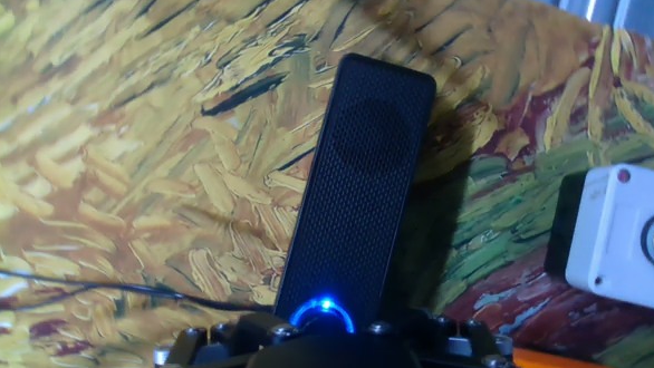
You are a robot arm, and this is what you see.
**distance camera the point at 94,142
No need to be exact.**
14 in

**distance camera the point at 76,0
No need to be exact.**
14 in

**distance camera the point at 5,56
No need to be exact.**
14 in

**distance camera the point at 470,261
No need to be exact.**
13 in

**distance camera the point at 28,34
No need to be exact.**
14 in

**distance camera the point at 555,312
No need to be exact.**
13 in

